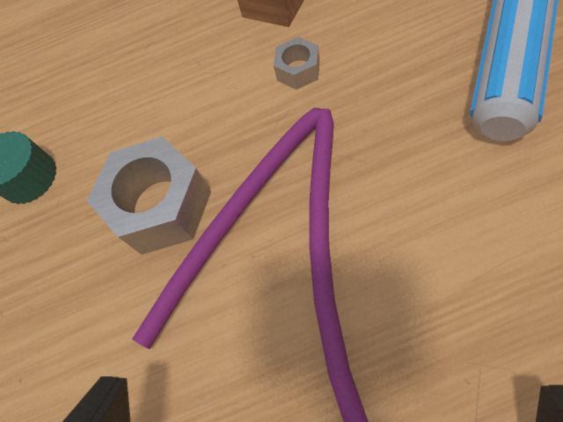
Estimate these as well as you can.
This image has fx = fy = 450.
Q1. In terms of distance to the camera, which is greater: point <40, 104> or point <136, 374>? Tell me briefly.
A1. Point <40, 104> is the more distant one.

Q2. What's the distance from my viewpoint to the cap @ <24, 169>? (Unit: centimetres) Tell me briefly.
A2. That's 15.9cm.

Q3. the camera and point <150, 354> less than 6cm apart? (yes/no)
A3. No

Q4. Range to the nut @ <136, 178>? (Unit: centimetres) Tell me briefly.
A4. Around 15.7cm.

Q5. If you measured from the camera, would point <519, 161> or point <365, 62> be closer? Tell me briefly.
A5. Should be point <519, 161>.

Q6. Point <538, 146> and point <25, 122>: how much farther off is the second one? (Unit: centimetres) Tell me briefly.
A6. Approximately 4.0cm.

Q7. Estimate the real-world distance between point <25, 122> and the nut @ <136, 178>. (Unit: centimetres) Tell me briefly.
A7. They're about 6.8cm apart.

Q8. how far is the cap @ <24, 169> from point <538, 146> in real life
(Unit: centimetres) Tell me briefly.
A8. 17.5cm

